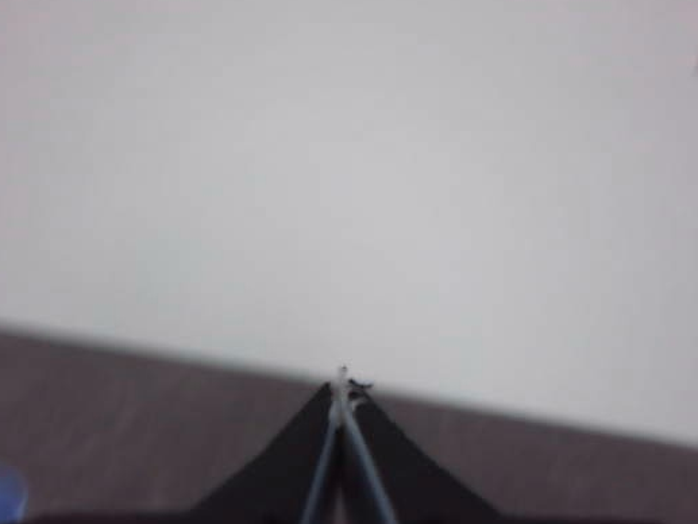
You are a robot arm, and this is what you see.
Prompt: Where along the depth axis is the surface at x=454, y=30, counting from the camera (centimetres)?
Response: The surface at x=454, y=30 sits about 70.1cm away.

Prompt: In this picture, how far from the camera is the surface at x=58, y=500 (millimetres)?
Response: 486mm.

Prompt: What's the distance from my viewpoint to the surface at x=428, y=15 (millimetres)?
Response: Roughly 701mm.

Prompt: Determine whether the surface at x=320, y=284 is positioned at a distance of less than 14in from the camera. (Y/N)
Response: N

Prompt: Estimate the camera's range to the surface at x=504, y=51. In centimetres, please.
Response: The surface at x=504, y=51 sits about 70.1cm away.

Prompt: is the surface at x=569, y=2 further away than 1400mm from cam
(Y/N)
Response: N

